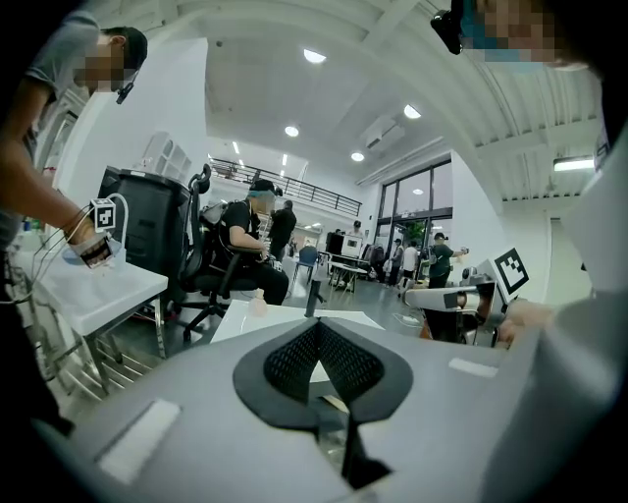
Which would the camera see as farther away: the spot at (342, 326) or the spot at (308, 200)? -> The spot at (308, 200).
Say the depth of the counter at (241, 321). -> ~0.47 m.
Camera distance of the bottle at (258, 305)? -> ~0.55 m.
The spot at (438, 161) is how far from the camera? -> ~3.49 m.
